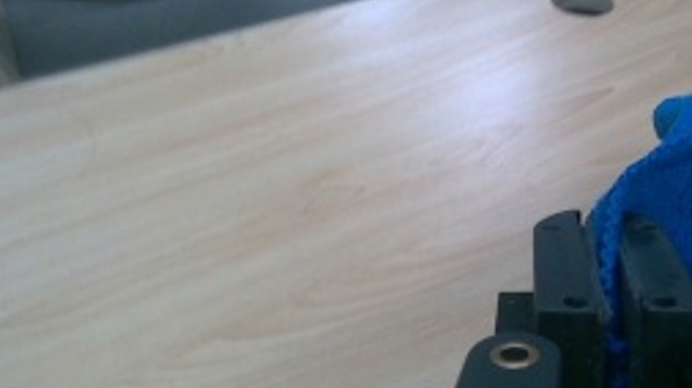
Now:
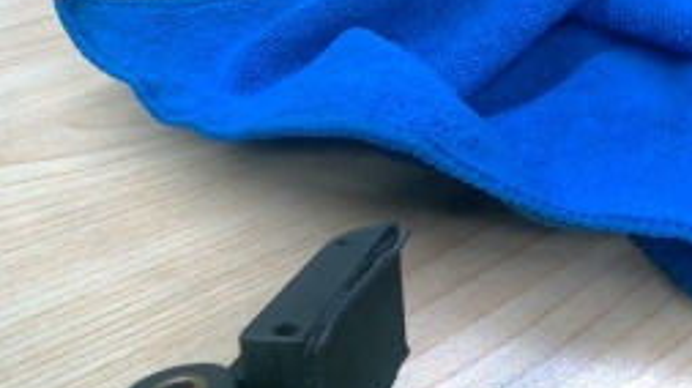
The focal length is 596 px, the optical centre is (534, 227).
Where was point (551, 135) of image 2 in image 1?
hidden
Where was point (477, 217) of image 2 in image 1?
hidden
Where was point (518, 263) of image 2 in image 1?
out of view
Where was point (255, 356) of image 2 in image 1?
on the gripper
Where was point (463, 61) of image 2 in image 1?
hidden
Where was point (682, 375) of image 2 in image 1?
out of view
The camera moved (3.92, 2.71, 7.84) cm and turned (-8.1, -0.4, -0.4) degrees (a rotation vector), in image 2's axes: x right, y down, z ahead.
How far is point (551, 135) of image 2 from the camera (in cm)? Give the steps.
Same point in image 1: hidden, so can't triangulate
Depth by eye ~ 18.2 cm
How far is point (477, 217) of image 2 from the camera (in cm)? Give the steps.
Same point in image 1: hidden, so can't triangulate
Depth by eye ~ 16.7 cm
